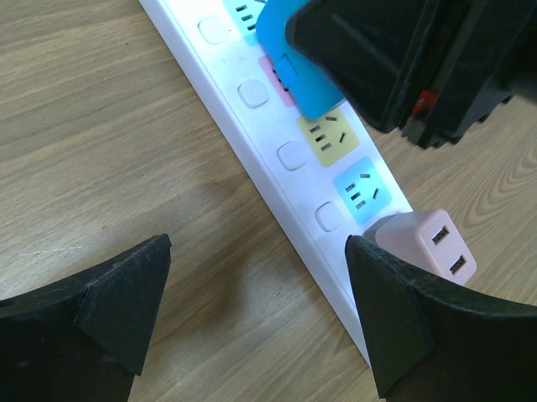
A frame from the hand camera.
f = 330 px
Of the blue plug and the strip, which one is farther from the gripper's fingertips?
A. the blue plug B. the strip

A. the blue plug

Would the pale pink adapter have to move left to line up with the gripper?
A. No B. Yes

B. Yes

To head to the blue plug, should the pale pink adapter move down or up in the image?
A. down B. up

B. up

